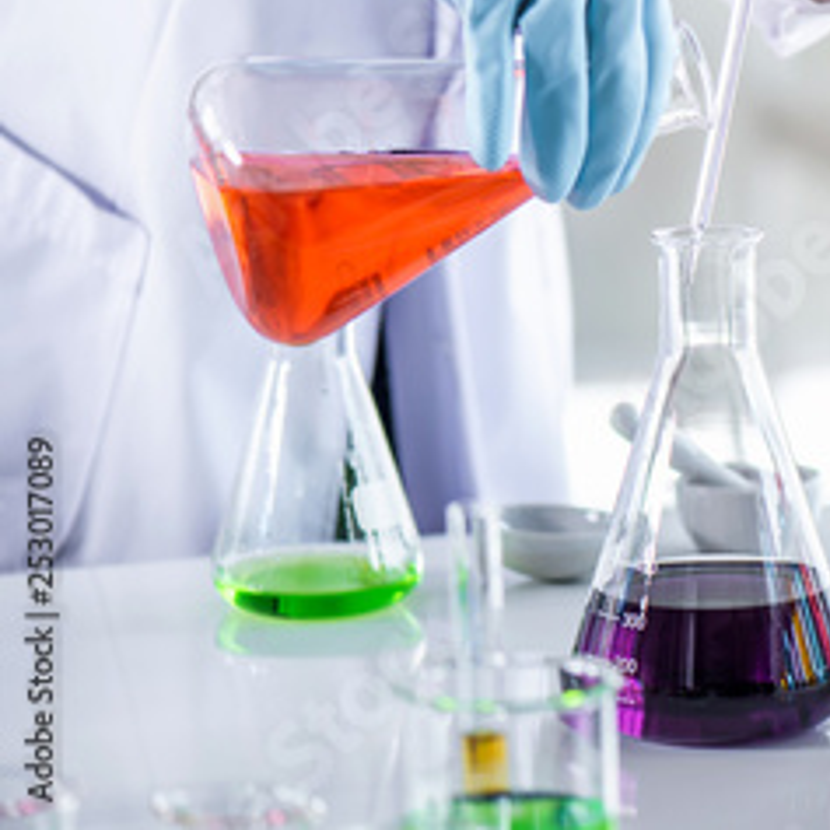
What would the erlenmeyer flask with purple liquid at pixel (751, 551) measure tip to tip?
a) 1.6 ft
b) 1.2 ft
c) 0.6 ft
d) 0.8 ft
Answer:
c
